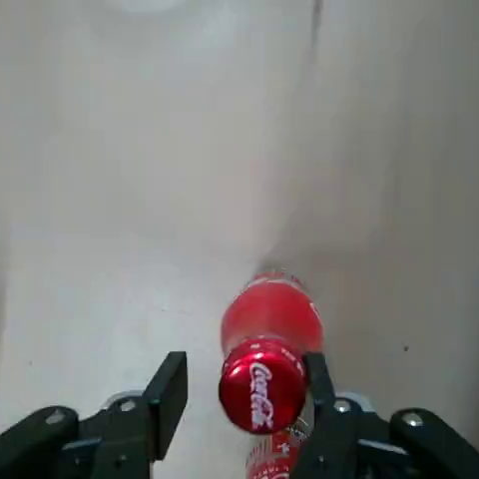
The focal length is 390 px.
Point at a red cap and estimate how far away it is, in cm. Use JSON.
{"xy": [261, 384], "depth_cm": 12.4}
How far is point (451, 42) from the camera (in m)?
0.297
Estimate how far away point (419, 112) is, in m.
0.298
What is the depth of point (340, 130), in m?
0.301
